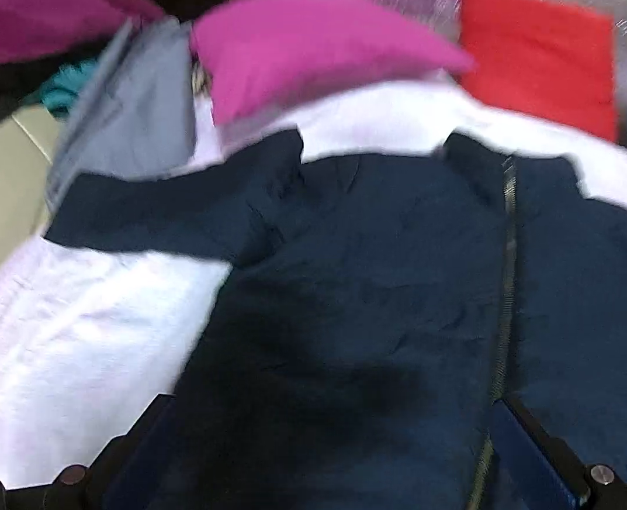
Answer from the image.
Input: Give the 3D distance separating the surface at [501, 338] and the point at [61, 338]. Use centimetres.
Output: 41.2
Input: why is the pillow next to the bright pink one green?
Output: it's not green, the one to the right of the pink pillow is red.
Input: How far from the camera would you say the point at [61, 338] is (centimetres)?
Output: 29.6
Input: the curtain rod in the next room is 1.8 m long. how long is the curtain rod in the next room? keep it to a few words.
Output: 1.8 m long
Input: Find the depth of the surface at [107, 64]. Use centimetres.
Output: 48.2
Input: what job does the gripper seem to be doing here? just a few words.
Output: folding or handling clothes
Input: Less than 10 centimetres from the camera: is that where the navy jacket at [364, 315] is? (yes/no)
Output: no
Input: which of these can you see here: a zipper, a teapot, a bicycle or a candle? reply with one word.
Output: zipper
